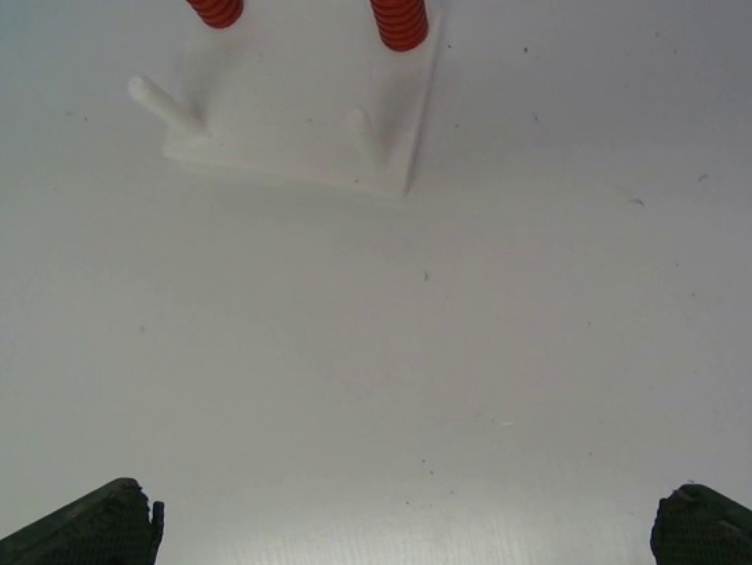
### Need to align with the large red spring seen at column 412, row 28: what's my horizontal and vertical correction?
0.008m to the right, 0.090m up

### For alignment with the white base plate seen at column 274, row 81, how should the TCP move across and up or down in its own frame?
0.080m to the left, 0.060m up

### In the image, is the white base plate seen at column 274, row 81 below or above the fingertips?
above

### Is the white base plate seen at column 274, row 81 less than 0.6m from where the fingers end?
yes

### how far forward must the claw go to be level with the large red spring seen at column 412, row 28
around 0.287m

